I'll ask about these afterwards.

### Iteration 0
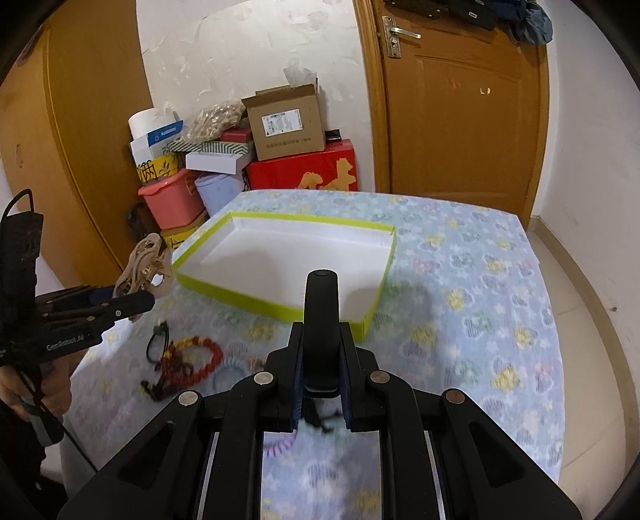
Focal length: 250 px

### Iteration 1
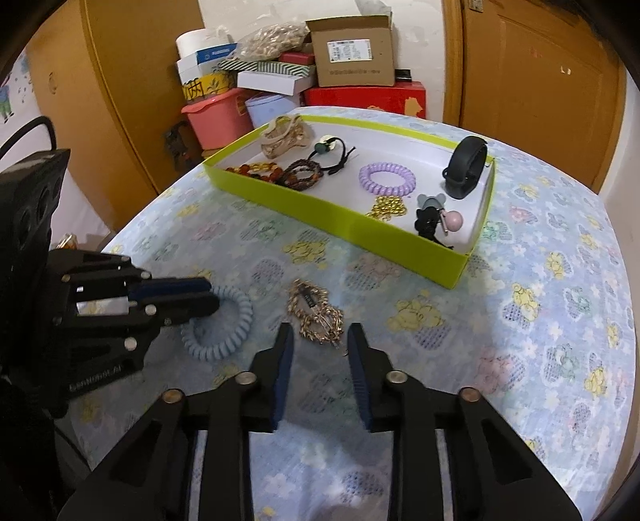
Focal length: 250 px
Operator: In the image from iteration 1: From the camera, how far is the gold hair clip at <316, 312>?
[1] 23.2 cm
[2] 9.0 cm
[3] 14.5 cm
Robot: [3]
